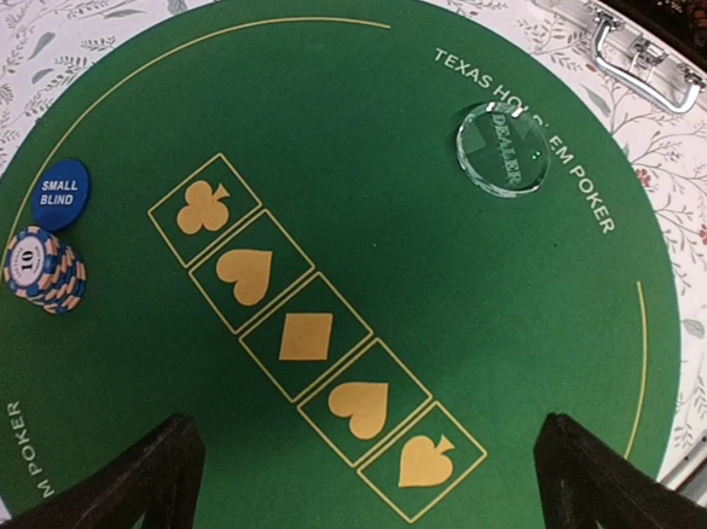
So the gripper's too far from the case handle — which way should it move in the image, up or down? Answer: up
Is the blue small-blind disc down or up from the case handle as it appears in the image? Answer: down
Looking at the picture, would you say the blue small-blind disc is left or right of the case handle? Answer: left
